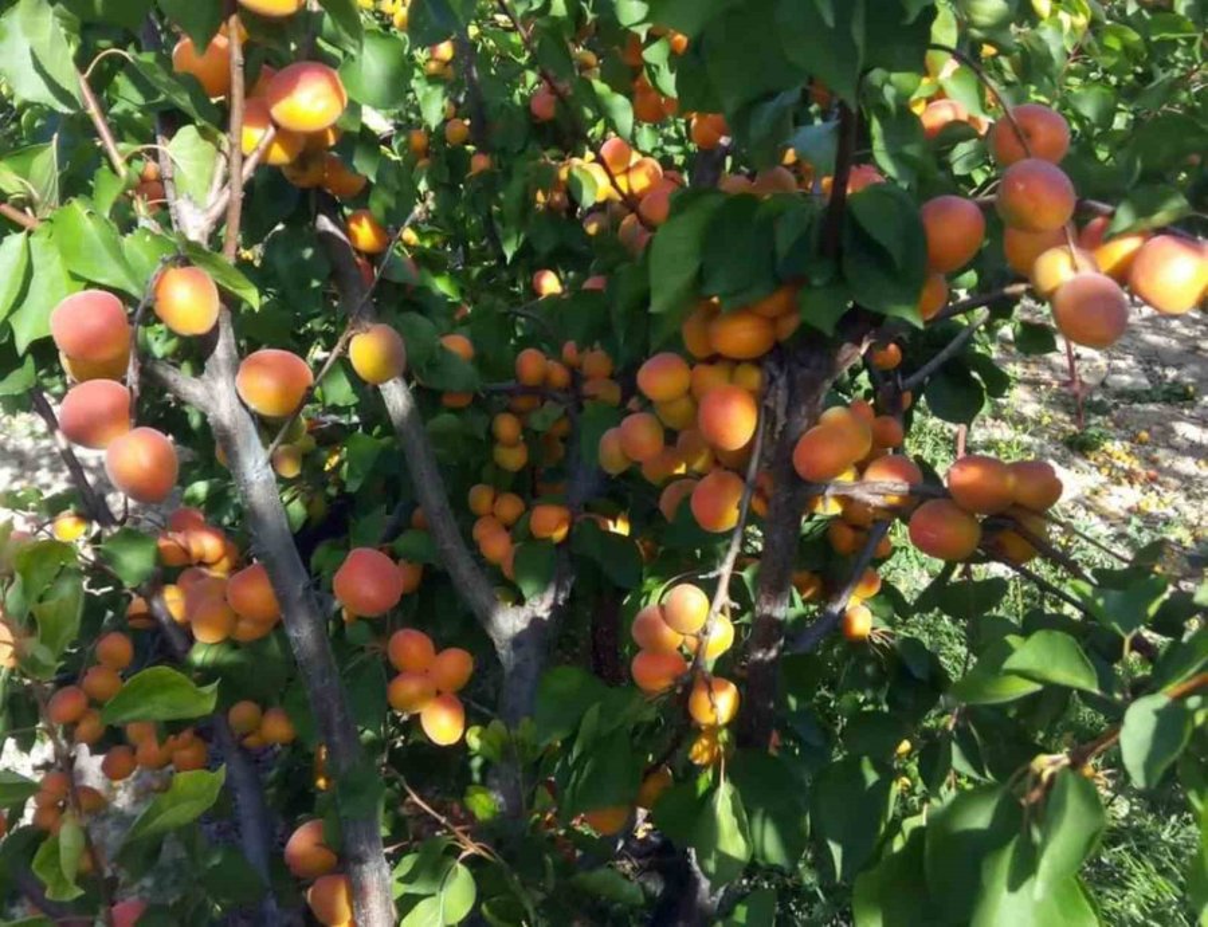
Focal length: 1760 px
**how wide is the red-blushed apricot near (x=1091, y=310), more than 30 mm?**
Yes

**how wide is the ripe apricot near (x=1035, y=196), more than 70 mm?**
No

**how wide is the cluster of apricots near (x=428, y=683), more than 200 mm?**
No

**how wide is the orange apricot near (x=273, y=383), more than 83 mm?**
No

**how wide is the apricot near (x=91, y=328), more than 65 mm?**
No

